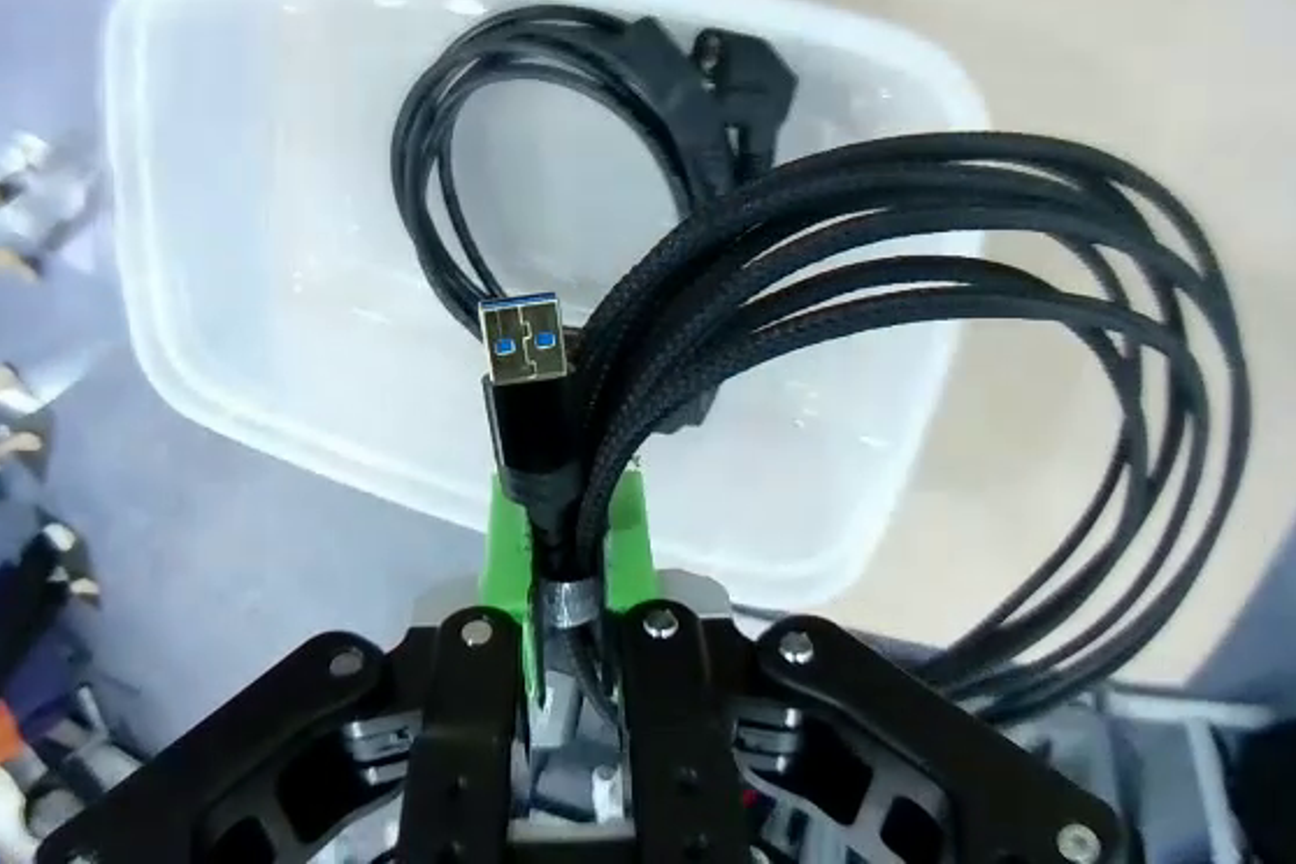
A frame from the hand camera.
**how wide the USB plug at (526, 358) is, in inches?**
0.4in

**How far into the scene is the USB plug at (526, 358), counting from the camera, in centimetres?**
12.4cm

